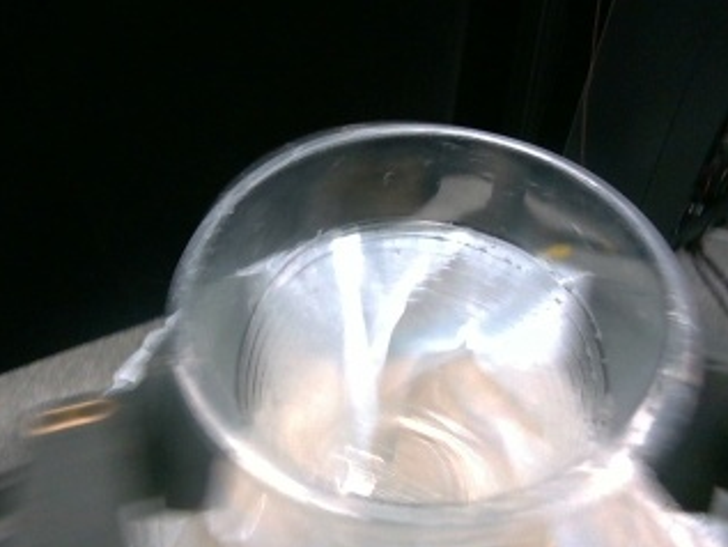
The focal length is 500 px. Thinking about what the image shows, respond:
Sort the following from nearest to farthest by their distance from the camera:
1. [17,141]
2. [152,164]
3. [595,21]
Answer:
[17,141] → [152,164] → [595,21]

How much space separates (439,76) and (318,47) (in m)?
0.398

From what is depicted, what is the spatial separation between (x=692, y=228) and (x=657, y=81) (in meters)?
0.553

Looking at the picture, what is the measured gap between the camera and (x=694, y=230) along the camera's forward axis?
1.613m

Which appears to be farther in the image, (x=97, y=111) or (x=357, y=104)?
(x=357, y=104)

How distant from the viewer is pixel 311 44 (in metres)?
1.138

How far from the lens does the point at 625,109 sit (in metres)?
1.394

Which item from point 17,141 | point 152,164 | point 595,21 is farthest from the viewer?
point 595,21

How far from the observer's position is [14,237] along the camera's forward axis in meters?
1.040

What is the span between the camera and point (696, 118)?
1.341 metres

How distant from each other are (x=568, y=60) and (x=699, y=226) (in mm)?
737

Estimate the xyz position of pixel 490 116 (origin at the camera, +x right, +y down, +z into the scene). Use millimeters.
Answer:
(399, -497, 1567)

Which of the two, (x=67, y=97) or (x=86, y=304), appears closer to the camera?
(x=67, y=97)

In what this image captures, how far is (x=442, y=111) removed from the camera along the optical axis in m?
1.463

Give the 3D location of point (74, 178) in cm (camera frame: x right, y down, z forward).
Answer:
(-59.6, -19.7, 103.2)

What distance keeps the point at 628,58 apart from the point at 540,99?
24.1 centimetres

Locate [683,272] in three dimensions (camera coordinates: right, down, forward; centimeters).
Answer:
(101.7, -0.4, 156.5)

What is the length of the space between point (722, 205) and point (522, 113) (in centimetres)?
81.8

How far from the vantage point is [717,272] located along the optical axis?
158.0 centimetres

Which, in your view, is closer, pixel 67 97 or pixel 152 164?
pixel 67 97

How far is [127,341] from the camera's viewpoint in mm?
1311

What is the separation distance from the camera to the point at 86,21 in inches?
35.12

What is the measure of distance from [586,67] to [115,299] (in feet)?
4.570
